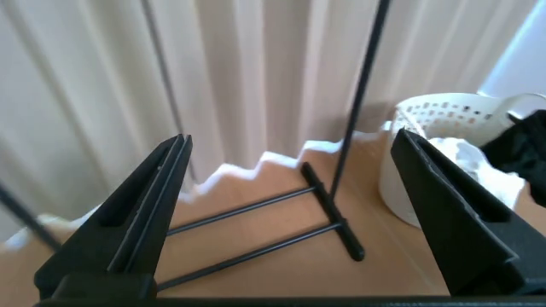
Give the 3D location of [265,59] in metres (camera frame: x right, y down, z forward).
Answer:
(-0.013, -0.290, 0.861)

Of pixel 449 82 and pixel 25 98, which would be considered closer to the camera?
pixel 25 98

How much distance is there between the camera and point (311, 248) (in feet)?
2.900

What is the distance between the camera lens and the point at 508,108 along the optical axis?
884 millimetres

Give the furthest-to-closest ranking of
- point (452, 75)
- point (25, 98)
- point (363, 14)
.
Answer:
1. point (452, 75)
2. point (363, 14)
3. point (25, 98)

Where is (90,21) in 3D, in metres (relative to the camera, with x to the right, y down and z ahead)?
(-0.380, -0.279, 0.590)

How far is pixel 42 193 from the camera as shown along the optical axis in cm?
82.2

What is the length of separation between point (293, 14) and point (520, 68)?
1.116 metres

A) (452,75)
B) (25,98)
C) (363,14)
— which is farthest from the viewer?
(452,75)

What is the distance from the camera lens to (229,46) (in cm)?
73.3

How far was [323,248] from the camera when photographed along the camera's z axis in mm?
884

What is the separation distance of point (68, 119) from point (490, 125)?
4.167 ft

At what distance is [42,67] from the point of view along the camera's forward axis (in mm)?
597

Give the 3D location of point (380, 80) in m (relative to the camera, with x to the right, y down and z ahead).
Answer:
(0.414, -0.274, 1.050)

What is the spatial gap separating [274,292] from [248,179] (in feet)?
1.428

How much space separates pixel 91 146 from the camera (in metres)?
0.739

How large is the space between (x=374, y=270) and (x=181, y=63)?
80.1cm

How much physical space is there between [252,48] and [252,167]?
0.457 meters

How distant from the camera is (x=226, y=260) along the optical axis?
84.7cm

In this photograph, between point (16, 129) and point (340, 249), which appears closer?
point (16, 129)

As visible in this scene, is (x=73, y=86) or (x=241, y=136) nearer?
(x=73, y=86)

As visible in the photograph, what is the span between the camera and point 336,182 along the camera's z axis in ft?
2.934

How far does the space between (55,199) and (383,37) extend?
116.9 centimetres
